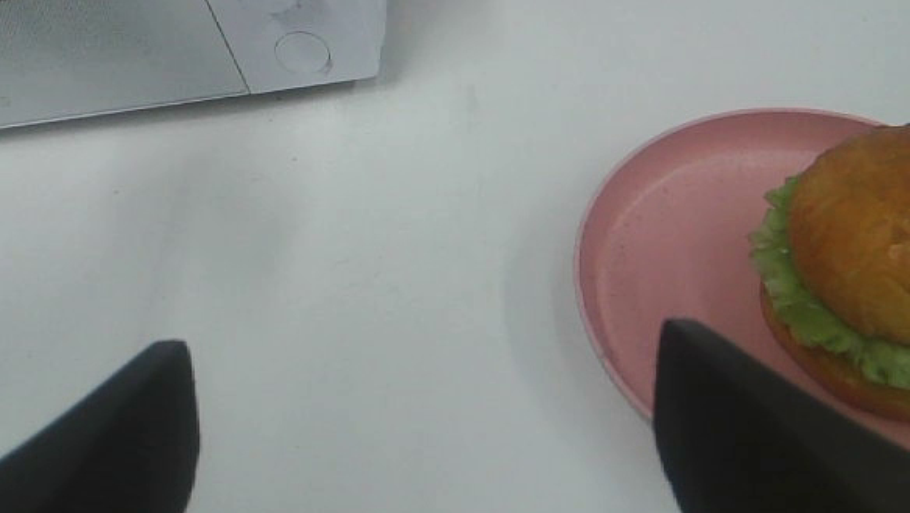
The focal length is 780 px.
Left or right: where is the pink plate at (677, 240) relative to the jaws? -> right
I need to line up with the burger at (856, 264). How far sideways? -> 17.0 centimetres to the right
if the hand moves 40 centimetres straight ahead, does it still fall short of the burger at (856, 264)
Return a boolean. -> false
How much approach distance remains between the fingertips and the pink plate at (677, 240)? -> approximately 27.0 centimetres
